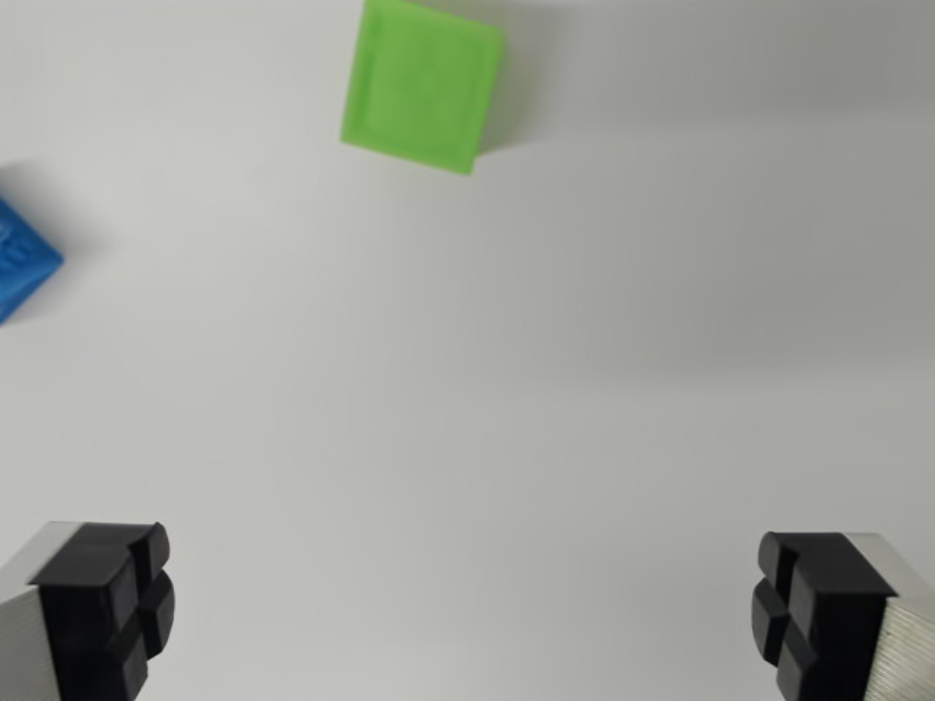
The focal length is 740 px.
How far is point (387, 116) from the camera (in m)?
0.28
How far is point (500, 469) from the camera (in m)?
0.40
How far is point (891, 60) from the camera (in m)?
0.33
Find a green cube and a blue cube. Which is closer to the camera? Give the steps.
Green cube: at (427, 64), depth ≈ 27.8 cm
Blue cube: at (31, 262), depth ≈ 33.4 cm
Compare the depths: 27.8 < 33.4
Closer to the camera: green cube
